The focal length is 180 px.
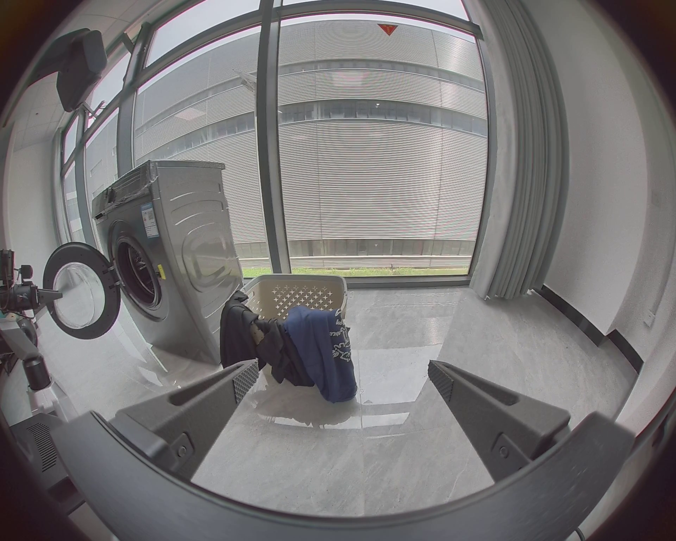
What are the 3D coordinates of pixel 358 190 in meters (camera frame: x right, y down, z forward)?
(0.121, -0.506, 1.098)

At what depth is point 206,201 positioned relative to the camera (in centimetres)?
61.2

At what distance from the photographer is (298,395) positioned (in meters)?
0.591

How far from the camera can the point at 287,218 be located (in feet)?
3.867

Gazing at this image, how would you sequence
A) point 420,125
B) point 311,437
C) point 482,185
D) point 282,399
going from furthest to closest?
point 482,185 > point 420,125 > point 282,399 > point 311,437

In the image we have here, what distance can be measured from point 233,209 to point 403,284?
4.342 ft

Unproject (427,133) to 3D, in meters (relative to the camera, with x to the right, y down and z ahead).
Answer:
(0.558, -0.859, 0.917)

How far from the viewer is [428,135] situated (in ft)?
3.029

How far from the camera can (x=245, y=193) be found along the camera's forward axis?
3.593 feet

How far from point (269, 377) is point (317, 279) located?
17.89 inches

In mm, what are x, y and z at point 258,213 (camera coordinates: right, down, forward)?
(-546, -384, 1147)

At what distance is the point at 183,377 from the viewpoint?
58.8 centimetres

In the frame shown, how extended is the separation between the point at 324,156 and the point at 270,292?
0.856 meters

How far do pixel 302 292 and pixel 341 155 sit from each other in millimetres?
850

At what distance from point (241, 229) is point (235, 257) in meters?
0.472

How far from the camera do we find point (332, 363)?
481 mm

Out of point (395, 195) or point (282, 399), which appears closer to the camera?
point (282, 399)

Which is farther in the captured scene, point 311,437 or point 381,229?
point 381,229

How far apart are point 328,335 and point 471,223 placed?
4.371ft

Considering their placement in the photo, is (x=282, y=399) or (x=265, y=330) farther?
(x=282, y=399)

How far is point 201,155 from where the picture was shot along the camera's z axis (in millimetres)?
971

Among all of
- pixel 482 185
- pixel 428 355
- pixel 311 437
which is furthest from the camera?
pixel 482 185

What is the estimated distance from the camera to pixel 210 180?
612 mm
